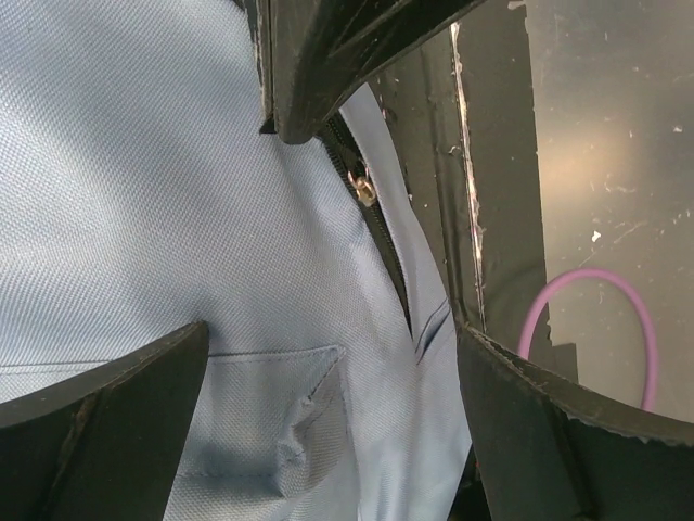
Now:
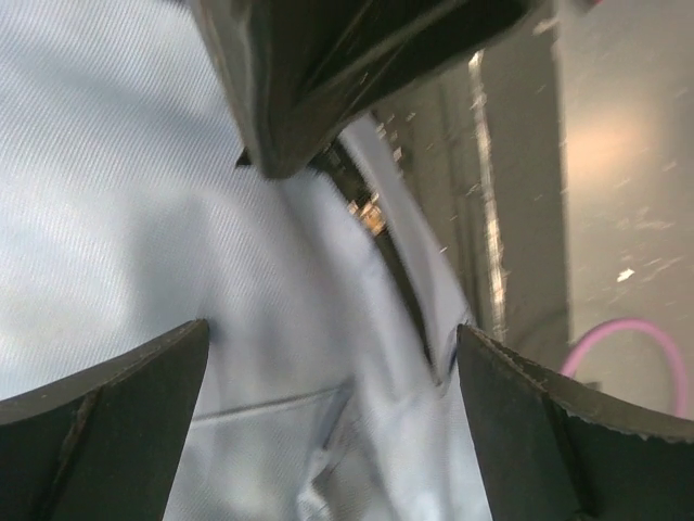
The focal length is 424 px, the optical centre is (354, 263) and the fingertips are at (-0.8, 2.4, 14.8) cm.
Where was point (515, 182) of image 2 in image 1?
[490, 145]
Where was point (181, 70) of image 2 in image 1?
out of view
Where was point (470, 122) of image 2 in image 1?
[450, 87]
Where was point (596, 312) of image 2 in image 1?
[568, 266]
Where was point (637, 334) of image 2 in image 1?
[604, 284]
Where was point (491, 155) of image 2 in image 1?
[467, 119]
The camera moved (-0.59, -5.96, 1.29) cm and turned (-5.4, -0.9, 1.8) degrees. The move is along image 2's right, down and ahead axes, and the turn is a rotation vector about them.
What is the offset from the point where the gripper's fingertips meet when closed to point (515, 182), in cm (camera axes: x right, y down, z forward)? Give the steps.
Same point in image 1: (490, 145)
Lens distortion: small
Without the rotation = (490, 145) rotated by (5.4, 0.9, -1.8) degrees = (497, 95)
Shift in y = 95 − 182 = -87 px
Pixels from centre = 95 − 263 = -168 px
Depth = (focal length × move down − pixels from centre × move ahead) / shift = (424 × (-5.96) − (-168) × 1.29) / (-87) = (-2527.04 − (-216.72)) / (-87) = -2310.32 / (-87) = 26.6 cm
Right of the camera = (x − centre x) × depth / focal length = (515 − 354) × 26.6 / 424 = 10.1 cm
Down from the camera = (y − centre y) × depth / focal length = (182 − 263) × 26.6 / 424 = -5.1 cm
From the fingertips = (right, down, depth) − fingertips = (10.1, -5.1, 26.6) − (-0.8, 2.4, 14.8) = (10.9, -7.5, 11.8) cm
Would closing now pinch that exact spot? no
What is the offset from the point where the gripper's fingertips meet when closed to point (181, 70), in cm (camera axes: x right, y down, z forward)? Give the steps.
Same point in image 1: out of view, so can't triangulate
Depth ≈ 14.2 cm
Right of the camera = (x − centre x) × depth / focal length = (181 − 354) × 14.2 / 424 = -5.8 cm
Down from the camera = (y − centre y) × depth / focal length = (70 − 263) × 14.2 / 424 = -6.5 cm
From the fingertips = (right, down, depth) − fingertips = (-5.8, -6.5, 14.2) − (-0.8, 2.4, 14.8) = (-5.0, -8.9, -0.6) cm
Would closing now pinch that exact spot? no
